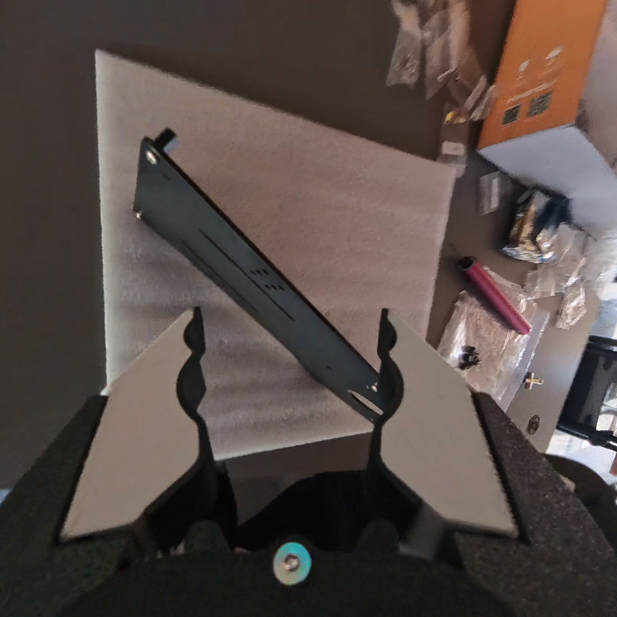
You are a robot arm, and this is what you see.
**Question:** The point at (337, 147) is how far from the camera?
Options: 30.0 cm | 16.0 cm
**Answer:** 30.0 cm

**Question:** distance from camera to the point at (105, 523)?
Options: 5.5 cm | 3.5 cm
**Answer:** 5.5 cm

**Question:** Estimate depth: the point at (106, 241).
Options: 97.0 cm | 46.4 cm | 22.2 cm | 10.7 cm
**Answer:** 22.2 cm

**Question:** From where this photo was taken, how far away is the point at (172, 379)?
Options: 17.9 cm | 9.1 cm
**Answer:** 9.1 cm

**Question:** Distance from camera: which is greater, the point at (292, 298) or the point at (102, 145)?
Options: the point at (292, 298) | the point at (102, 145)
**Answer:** the point at (102, 145)

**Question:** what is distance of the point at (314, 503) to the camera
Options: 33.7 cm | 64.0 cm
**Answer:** 33.7 cm

